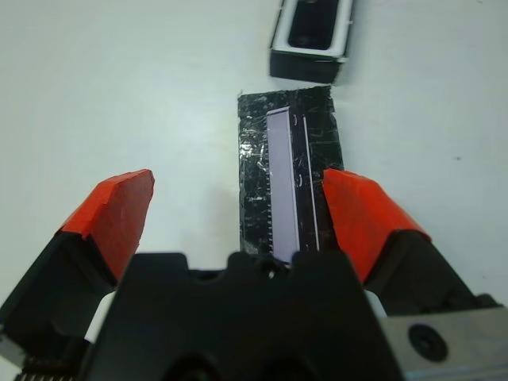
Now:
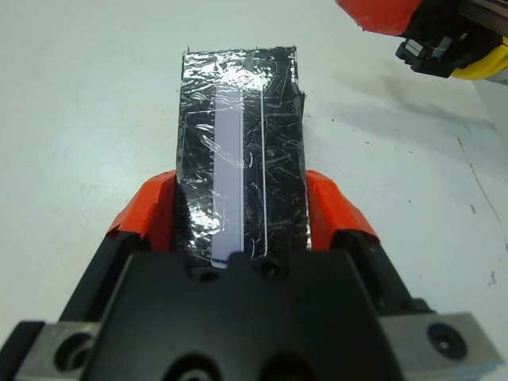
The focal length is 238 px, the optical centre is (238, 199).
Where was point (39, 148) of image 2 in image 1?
[173, 40]
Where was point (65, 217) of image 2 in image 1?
[200, 79]
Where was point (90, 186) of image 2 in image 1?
[211, 59]
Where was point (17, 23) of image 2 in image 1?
out of view
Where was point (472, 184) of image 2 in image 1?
out of view
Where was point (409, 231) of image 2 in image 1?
[480, 70]
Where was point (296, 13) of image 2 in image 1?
out of view
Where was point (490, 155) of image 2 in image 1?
out of view
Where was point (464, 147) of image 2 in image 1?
out of view
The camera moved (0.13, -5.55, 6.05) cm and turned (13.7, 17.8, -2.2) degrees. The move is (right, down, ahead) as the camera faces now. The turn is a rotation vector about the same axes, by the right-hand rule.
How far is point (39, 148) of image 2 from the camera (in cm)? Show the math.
In image 1: (173, 40)
Lens distortion: small
Without the rotation = (173, 40) rotated by (-13.7, -17.8, 2.2) degrees = (103, 94)
Parallax in x = 103 − 39 = 64 px
Pixels from centre = 103 − 238 = -135 px
Depth = (focal length × move right − pixels from centre × move ahead) ÷ parallax = (238 × 0.13 − (-135) × 6.05) ÷ 64 = (30.94 − (-816.75)) ÷ 64 = 847.69 ÷ 64 = 13.2 cm
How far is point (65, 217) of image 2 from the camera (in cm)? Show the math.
In image 1: (200, 79)
Lens distortion: small
Without the rotation = (200, 79) rotated by (-13.7, -17.8, 2.2) degrees = (128, 134)
Parallax in y = 134 − 217 = -83 px
Pixels from centre = 134 − 199 = -65 px
Depth = (focal length × move down − pixels from centre × move ahead) ÷ parallax = (238 × (-5.55) − (-65) × 6.05) ÷ (-83) = (-1320.9 − (-393.25)) ÷ (-83) = -927.65 ÷ (-83) = 11.2 cm
